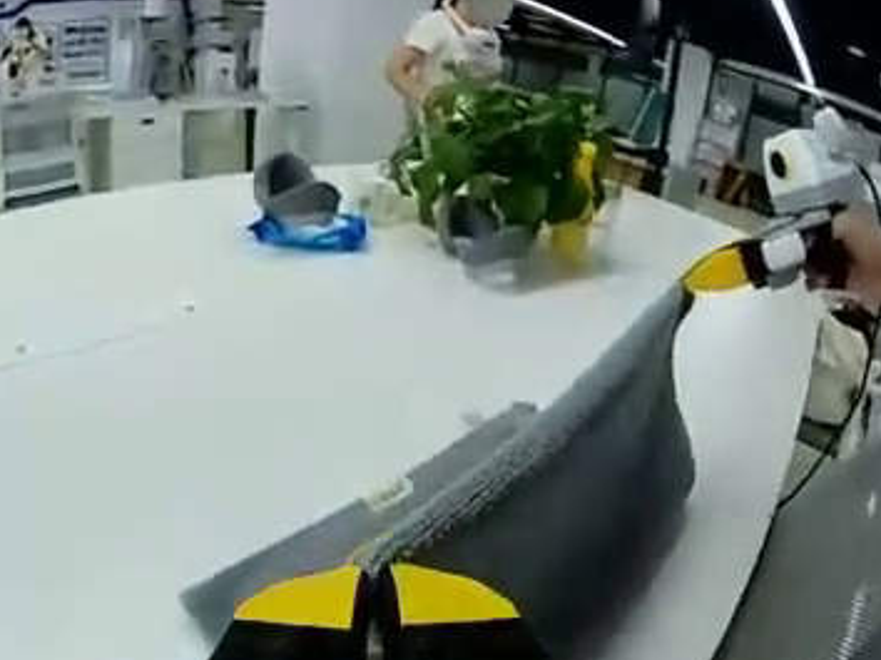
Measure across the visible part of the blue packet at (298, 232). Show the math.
Real size ≈ 17.0 cm
Opposite edges: (252, 232), (364, 232)
Size in pixels = 364 - 252 = 112 px
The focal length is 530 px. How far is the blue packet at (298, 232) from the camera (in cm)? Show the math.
Depth = focal length * real size / size in pixels = 530 * 17.0 / 112 = 80.4 cm
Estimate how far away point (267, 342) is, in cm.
53.0
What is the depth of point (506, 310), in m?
0.665
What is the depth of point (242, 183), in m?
1.087
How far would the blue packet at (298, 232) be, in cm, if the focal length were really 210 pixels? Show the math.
Depth = focal length * real size / size in pixels = 210 * 17.0 / 112 = 31.9 cm
